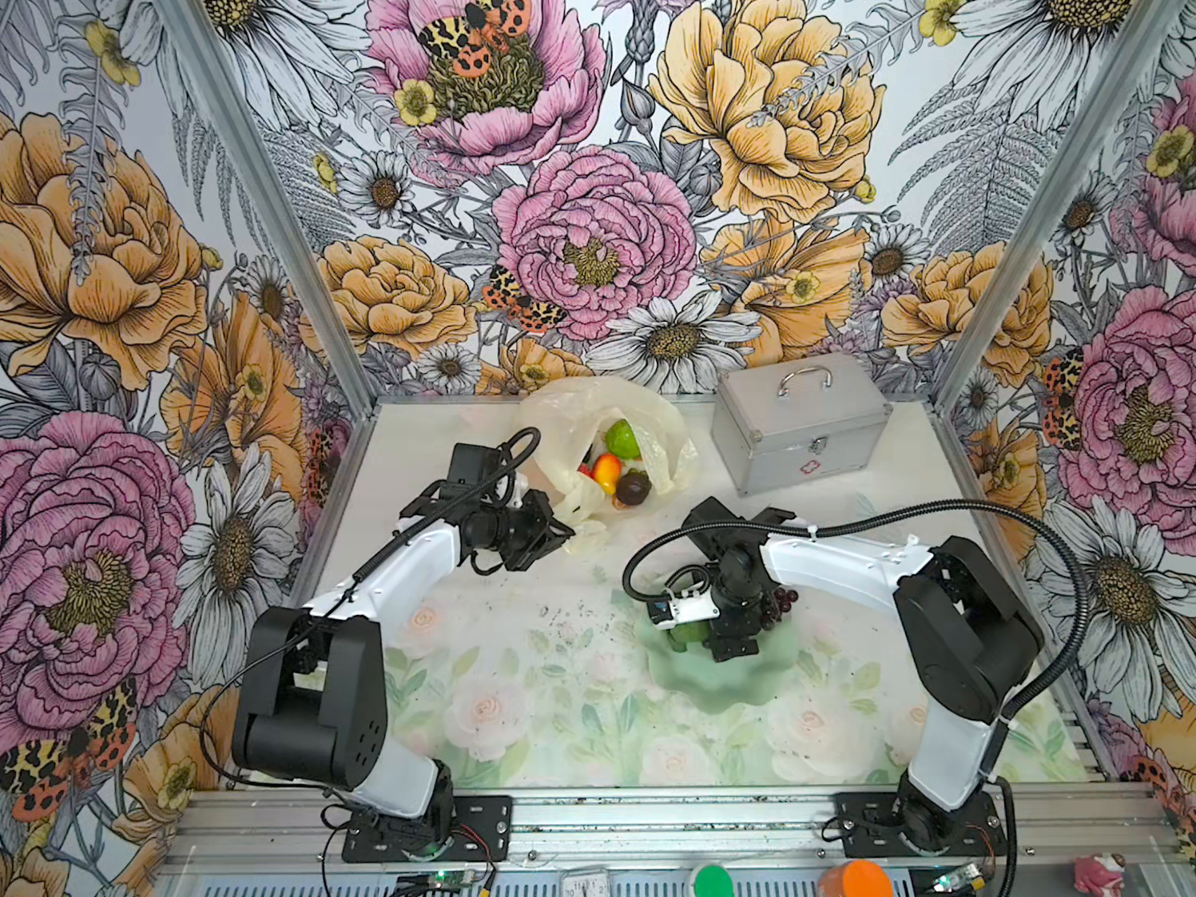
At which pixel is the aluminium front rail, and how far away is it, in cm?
(584, 830), 76.4 cm
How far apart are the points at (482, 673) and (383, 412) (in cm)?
60.8
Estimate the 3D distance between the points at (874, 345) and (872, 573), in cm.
77.6
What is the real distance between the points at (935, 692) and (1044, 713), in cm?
47.4
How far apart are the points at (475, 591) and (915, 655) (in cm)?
66.4
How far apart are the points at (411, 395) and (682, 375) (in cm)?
58.0
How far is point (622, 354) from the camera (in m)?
1.21
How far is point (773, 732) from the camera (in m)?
0.83
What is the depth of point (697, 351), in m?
1.21
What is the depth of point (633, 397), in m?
1.05
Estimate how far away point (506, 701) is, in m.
0.86
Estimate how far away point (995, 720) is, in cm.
51.4
